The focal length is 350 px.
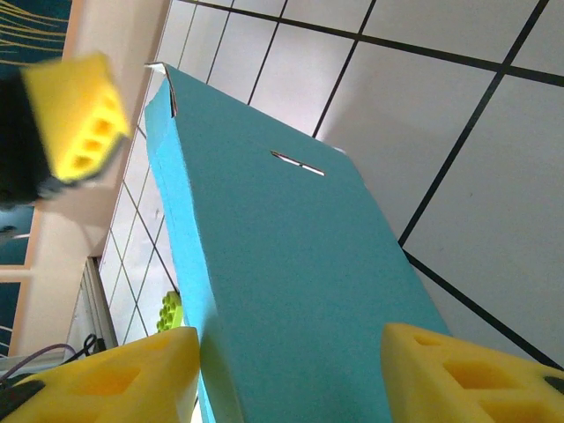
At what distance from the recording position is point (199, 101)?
0.136m

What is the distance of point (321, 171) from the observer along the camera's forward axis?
0.577 feet

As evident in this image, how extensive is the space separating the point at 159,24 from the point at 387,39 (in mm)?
523

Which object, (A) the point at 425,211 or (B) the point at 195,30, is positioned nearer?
(A) the point at 425,211

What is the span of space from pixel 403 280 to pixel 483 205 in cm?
5.1

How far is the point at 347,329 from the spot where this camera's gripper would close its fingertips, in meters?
0.029

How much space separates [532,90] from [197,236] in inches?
6.08

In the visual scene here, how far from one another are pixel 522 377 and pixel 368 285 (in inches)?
3.07

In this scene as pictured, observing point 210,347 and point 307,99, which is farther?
point 307,99

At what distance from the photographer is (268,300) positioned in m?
0.098

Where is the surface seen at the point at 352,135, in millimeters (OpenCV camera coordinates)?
(45, -51, 224)

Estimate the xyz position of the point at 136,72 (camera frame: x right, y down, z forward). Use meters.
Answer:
(-0.259, -0.254, 0.616)

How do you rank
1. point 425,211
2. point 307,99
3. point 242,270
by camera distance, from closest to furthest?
1. point 242,270
2. point 425,211
3. point 307,99

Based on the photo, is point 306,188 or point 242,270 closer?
point 242,270

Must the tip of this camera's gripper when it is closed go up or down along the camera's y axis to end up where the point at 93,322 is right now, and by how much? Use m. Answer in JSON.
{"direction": "down", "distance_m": 0.168}

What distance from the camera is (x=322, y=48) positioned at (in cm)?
25.4

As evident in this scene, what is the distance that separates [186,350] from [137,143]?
1.813 feet

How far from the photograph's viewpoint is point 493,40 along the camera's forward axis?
16.3 centimetres

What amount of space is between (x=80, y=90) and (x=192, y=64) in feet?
1.006

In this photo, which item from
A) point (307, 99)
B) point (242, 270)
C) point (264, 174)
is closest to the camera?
point (242, 270)

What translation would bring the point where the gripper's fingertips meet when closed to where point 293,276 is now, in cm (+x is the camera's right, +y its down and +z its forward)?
(0.2, -1.5, 1.9)

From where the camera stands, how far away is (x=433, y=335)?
81mm

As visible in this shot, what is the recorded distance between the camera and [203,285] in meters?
0.092

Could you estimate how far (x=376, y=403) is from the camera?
0.103 metres

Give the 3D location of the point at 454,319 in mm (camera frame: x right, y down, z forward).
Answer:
(83, 50, 166)

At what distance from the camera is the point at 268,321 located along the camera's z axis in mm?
93

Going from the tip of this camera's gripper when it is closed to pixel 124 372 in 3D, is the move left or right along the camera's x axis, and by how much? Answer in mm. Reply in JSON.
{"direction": "left", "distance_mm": 34}
